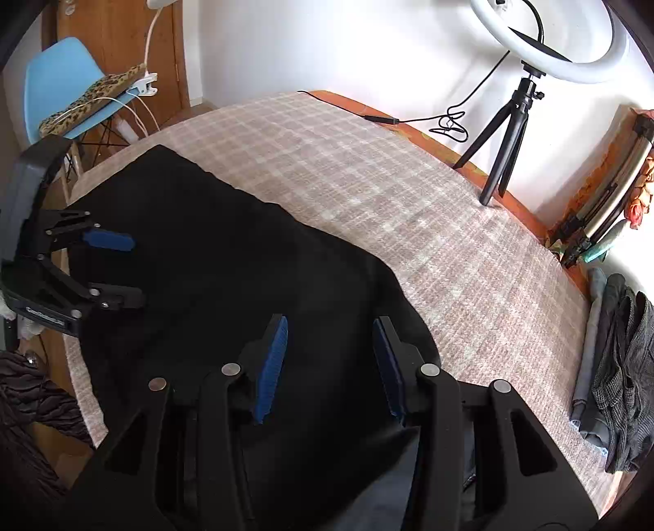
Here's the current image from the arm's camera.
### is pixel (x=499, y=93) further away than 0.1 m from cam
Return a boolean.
true

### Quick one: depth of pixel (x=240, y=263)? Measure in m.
Looks like 0.199 m.

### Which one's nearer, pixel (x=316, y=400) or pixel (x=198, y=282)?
It looks like pixel (x=316, y=400) is nearer.

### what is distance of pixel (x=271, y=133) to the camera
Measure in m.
Its depth is about 0.361 m.

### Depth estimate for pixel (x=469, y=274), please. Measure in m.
I'd say 0.236 m.

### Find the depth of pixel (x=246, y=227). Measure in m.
0.220 m or so.

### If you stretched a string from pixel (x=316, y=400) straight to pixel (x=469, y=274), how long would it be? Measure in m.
Around 0.196 m, point to point.

